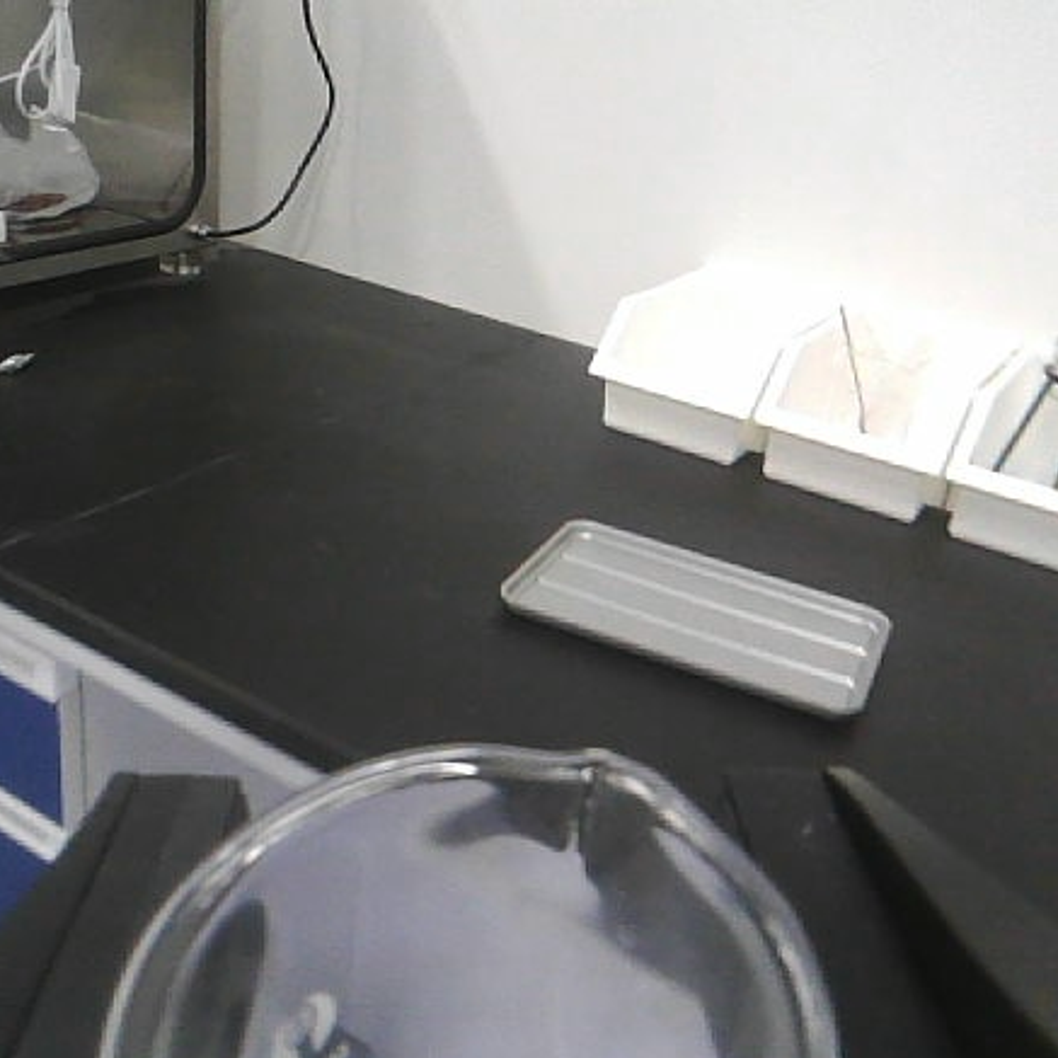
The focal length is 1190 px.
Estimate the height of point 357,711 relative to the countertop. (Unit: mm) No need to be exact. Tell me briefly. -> Its height is 0 millimeters.
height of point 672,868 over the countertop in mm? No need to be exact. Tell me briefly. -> Its height is 324 millimeters.
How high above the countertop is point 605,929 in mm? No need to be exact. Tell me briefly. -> It's 319 millimeters up.
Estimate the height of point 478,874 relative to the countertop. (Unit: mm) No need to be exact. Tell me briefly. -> It's 321 millimeters up.
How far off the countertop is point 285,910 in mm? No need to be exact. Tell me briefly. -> It's 318 millimeters up.
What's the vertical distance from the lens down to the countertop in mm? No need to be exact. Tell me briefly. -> It's 392 millimeters up.
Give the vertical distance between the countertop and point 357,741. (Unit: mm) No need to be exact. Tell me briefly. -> It's 0 millimeters up.
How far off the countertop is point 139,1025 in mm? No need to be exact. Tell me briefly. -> It's 320 millimeters up.
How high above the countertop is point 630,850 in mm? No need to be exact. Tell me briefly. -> It's 323 millimeters up.
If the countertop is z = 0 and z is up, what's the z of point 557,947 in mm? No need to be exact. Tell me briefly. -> It's 317 millimeters up.
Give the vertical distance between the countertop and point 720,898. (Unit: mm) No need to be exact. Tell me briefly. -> Its height is 324 millimeters.
